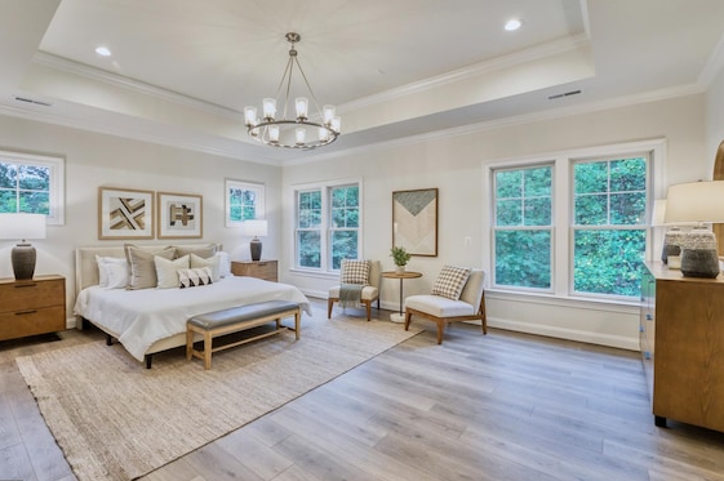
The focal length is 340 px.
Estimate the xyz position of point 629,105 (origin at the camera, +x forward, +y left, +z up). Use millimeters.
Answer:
(3863, -2896, 1480)

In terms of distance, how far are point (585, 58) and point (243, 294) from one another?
14.1 feet

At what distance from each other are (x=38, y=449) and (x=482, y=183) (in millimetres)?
4946

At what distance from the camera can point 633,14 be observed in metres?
2.40

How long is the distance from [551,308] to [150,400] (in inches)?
171

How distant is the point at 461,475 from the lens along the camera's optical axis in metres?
1.93

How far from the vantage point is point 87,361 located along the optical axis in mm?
3324

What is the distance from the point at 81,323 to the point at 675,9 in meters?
6.58

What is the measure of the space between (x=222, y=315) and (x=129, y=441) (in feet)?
4.71

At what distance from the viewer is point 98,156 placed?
456cm

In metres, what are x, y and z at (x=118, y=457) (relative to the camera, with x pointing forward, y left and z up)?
(1.97, 1.43, -1.26)

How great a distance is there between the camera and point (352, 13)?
2825mm

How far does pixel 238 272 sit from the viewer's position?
5.86 meters

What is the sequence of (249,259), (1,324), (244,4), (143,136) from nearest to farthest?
(244,4) < (1,324) < (143,136) < (249,259)

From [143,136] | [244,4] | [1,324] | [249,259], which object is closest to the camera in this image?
[244,4]

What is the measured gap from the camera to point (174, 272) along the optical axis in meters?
4.33

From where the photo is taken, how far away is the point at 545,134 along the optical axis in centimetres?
433

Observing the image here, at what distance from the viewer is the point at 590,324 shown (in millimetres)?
4119

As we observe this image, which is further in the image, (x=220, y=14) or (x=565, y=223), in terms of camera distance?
(x=565, y=223)

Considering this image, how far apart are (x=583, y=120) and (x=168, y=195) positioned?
5786 mm

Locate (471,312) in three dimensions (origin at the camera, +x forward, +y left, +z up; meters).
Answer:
(4.28, -1.32, -0.87)

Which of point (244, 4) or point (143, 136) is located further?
point (143, 136)

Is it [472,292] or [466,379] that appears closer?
[466,379]
